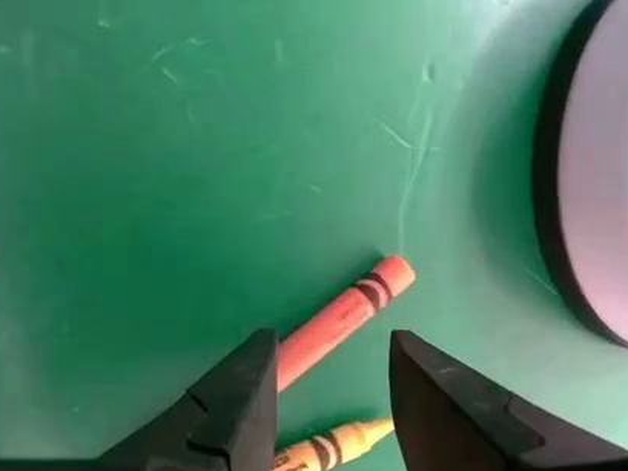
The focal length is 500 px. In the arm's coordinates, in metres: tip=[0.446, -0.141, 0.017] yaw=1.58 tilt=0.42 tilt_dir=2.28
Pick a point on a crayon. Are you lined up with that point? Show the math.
Crayon: pixel (310, 342)
Going straight down, the gripper lands at: (324, 345)
Offset right in the picture: about -0.003 m
Offset up in the picture: about 0.001 m
Picture right, in the arm's axes = (cos(yaw), sin(yaw)) = (cos(1.58), sin(1.58)) = (-0.009, 1.000)
Picture up, in the arm's axes = (-sin(yaw), cos(yaw)) = (-1.000, -0.009)
Move = offset right * picture right + offset up * picture up = -0.003 * (-0.009, 1.000) + 0.001 * (-1.000, -0.009) = (-0.001, -0.003) m
Target = tip + move = (0.446, -0.141) + (-0.001, -0.003) = (0.445, -0.144) m
Length of the move = sqrt((-0.001)^2 + (-0.003)^2) = 0.003 m
Lined up (within 0.02 m)? 0.003 < 0.02, so yes
